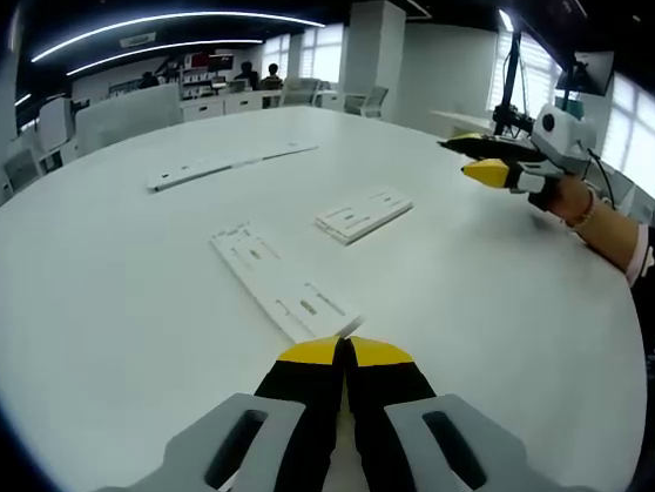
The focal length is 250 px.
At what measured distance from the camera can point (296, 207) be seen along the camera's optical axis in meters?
0.25

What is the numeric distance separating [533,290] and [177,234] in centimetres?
32.5

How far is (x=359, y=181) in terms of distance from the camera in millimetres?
315

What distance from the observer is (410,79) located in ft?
12.14

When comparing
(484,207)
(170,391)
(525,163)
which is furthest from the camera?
(484,207)

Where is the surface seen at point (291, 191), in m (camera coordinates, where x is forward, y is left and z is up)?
(0.278, 0.041, 0.061)

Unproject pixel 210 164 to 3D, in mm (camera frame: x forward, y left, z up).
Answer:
(348, 186, 125)

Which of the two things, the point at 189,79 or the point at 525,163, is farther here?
the point at 189,79

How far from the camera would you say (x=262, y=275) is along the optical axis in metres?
0.17

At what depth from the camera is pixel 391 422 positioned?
2.18 inches

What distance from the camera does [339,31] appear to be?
387.5cm

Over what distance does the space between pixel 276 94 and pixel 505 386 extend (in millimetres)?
3215

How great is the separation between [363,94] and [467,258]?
3937 mm

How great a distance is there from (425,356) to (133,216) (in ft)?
1.03

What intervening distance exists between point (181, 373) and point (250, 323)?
0.05m

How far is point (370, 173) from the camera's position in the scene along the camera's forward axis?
13.46 inches

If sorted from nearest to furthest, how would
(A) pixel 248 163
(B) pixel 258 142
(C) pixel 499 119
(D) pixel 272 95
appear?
(A) pixel 248 163
(B) pixel 258 142
(C) pixel 499 119
(D) pixel 272 95

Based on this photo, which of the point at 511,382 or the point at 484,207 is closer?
the point at 511,382

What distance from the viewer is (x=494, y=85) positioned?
2793 mm

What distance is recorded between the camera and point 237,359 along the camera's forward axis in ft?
0.38

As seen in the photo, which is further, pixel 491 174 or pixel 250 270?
pixel 491 174

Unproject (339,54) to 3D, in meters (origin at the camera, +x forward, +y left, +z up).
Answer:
(4.176, -0.203, 4.080)

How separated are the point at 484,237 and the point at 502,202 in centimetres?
14.2
